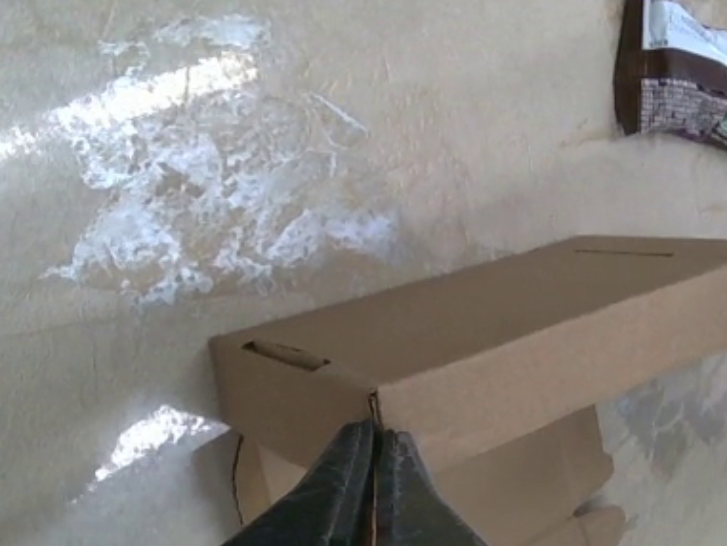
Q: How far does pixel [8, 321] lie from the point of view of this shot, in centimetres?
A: About 18.6 cm.
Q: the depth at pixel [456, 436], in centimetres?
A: About 15.4 cm.
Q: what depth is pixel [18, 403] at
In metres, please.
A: About 0.187 m.
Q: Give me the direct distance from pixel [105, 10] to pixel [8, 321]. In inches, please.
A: About 3.3 in.
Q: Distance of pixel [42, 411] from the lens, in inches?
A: About 7.5 in.
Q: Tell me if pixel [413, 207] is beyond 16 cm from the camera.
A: Yes.
